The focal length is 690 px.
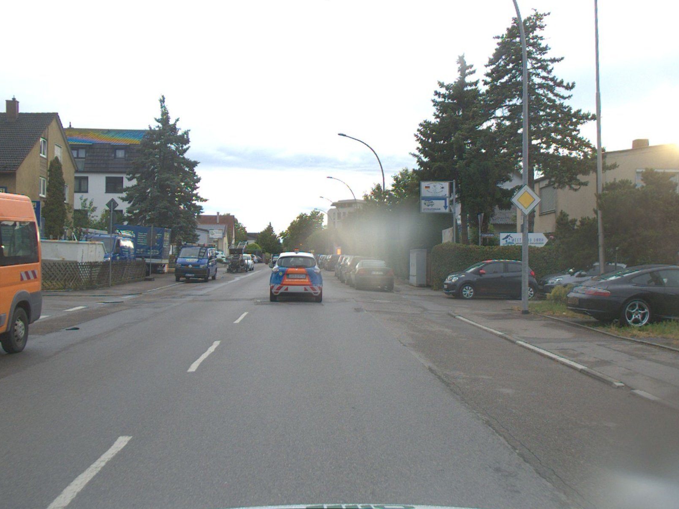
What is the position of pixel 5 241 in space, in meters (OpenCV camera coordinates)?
(-5.20, -0.18, 10.57)

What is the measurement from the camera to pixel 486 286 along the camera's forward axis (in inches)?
1031

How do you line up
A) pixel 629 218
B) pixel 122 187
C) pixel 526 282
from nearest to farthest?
1. pixel 629 218
2. pixel 526 282
3. pixel 122 187

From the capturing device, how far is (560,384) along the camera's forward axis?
337 inches

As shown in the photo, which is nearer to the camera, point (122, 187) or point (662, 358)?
point (662, 358)

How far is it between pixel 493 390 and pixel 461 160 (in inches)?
1257

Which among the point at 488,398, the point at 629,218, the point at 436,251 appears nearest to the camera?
the point at 488,398

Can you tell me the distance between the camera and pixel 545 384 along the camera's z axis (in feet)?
28.1

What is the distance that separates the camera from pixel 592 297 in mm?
14702

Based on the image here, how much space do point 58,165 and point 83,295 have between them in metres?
22.8

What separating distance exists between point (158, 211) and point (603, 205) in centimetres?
3738

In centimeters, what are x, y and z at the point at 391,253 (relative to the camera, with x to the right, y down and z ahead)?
(338, -9, 4513)

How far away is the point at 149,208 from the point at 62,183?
627 cm

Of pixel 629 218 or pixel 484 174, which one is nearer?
pixel 629 218

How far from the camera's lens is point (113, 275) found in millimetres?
31576

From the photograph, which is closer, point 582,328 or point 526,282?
point 582,328

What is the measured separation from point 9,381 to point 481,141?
26.4 m

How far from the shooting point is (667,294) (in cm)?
1438

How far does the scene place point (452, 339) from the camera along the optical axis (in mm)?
12947

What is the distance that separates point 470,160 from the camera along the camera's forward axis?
31.8 meters

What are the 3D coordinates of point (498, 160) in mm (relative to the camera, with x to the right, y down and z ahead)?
(7040, -3973, 30402)

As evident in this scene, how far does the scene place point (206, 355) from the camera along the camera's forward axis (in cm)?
1033

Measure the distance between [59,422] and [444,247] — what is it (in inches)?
964
